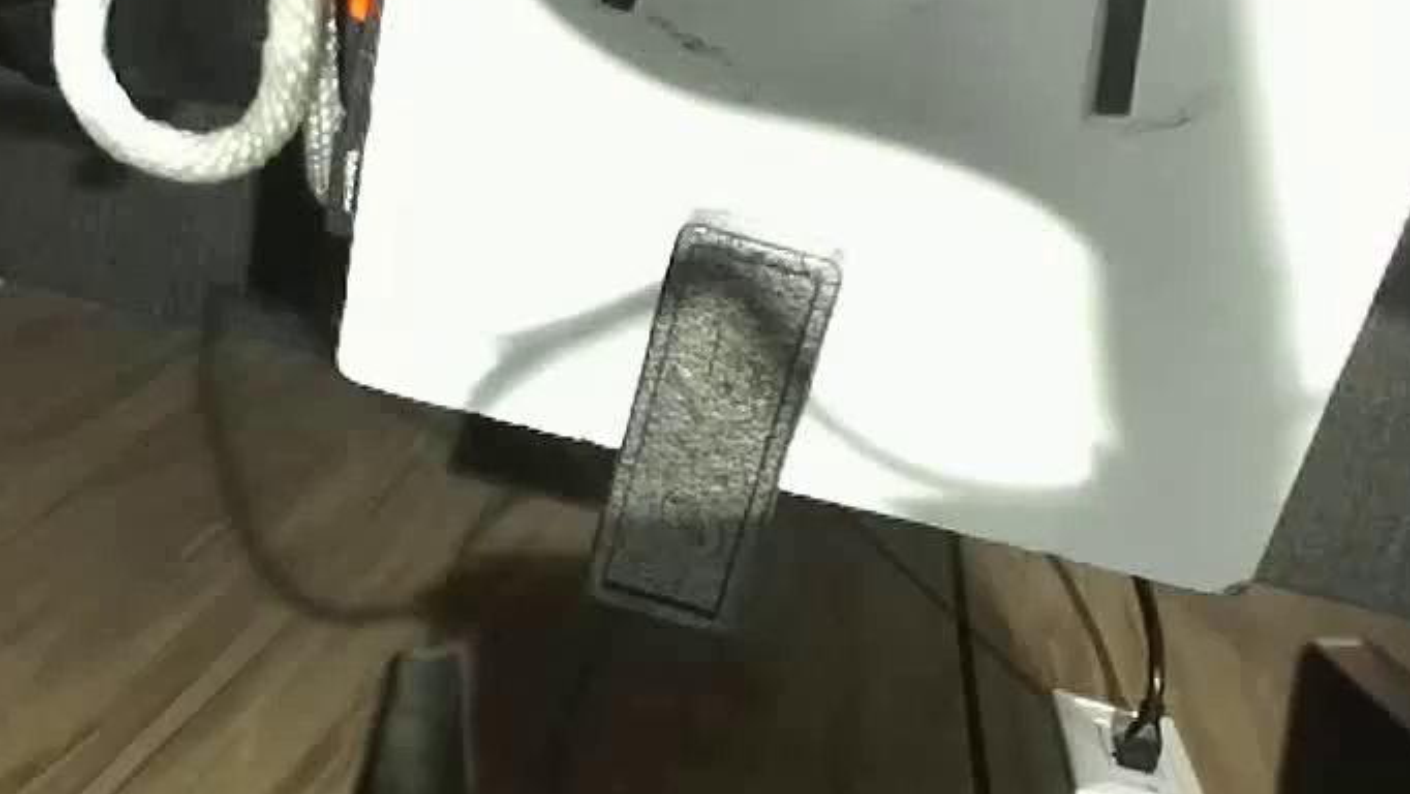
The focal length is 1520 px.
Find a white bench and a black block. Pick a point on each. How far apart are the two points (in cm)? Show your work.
White bench: pixel (941, 290), depth ≈ 45.5 cm
Black block: pixel (718, 422), depth ≈ 45.3 cm
Difference in the image plane ≈ 7.8 cm
Depth difference = 45.5 - 45.3 = 0.2 cm
Total distance = sqrt(difference in the image plane^2 + depth difference^2) = sqrt(7.8^2 + 0.2^2) = 7.8 cm
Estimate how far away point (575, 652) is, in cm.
96.2
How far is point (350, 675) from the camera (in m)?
0.883
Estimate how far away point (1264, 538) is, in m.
0.461
